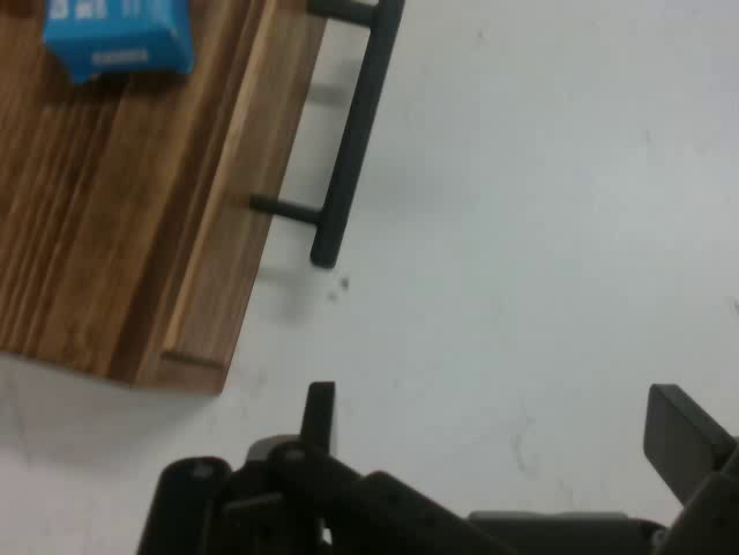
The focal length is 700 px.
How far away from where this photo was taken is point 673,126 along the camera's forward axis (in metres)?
0.459

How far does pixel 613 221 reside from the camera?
0.451 meters

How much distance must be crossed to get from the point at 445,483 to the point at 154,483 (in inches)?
7.11

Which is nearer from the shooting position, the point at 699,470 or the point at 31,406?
the point at 699,470

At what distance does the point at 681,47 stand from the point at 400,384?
290 mm

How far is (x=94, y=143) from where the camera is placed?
13.14 inches

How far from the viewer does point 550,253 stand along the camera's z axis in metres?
0.451

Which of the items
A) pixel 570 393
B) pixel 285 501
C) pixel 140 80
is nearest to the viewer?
pixel 285 501

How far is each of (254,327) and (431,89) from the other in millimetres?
200

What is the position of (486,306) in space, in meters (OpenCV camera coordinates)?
(0.075, 0.019, 0.447)

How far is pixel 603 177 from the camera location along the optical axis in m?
0.457

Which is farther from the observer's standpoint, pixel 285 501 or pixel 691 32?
pixel 691 32

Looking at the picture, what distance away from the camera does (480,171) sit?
0.464 meters

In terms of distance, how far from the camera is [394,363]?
0.445 meters

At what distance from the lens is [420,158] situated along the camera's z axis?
18.46 inches

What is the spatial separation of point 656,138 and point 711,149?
35mm

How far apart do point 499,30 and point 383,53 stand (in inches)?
4.89

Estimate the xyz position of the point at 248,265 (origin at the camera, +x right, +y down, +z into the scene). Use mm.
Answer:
(-75, -7, 433)

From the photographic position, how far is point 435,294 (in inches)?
17.77

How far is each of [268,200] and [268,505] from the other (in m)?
0.292

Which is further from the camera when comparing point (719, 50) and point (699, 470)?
point (719, 50)

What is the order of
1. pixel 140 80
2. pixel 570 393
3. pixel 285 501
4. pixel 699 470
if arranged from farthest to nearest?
1. pixel 570 393
2. pixel 140 80
3. pixel 699 470
4. pixel 285 501

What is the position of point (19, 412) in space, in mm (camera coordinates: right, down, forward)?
(-225, 87, 453)
